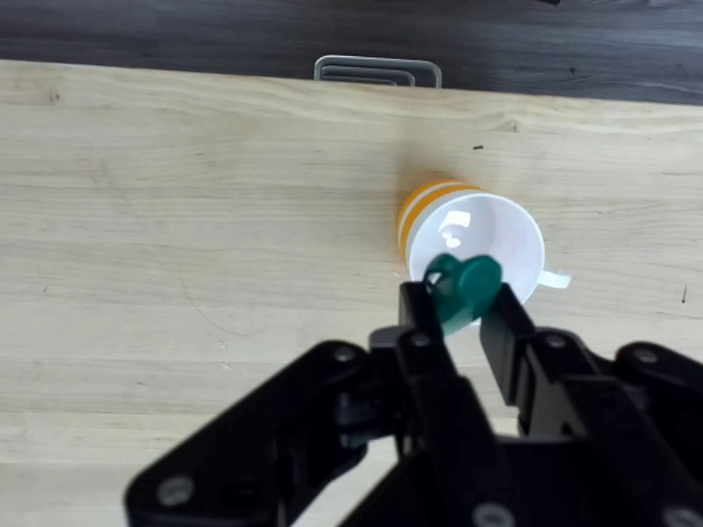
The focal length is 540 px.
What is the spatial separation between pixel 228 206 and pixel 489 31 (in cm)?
100.6

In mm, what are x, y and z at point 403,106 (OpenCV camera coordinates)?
(33, -99, 338)

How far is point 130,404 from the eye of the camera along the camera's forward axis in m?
0.386

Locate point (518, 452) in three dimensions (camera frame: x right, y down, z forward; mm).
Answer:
(29, 33, 93)

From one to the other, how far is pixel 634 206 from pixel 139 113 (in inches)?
12.92

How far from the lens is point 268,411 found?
10.0cm

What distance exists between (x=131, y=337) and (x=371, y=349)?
11.30 inches

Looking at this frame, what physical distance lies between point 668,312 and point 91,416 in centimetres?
42.3

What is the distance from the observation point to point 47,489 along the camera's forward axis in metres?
0.403

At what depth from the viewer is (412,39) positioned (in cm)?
115.4

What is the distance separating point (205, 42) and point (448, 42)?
517 mm

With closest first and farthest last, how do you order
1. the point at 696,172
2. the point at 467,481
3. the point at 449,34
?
the point at 467,481
the point at 696,172
the point at 449,34

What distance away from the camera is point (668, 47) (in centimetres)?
118.4

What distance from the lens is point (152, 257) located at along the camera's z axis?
356 millimetres

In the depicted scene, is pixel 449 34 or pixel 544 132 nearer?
pixel 544 132

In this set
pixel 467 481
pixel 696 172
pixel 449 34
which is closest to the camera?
pixel 467 481

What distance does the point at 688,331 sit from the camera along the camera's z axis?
0.393 metres

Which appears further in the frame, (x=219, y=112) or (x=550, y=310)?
(x=550, y=310)

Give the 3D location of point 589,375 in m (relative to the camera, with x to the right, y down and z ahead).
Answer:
(0.048, 0.023, 0.107)

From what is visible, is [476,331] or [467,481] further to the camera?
[476,331]

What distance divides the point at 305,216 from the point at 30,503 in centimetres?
30.2

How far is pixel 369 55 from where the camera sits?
115.9 cm

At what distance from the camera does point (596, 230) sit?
0.367 metres
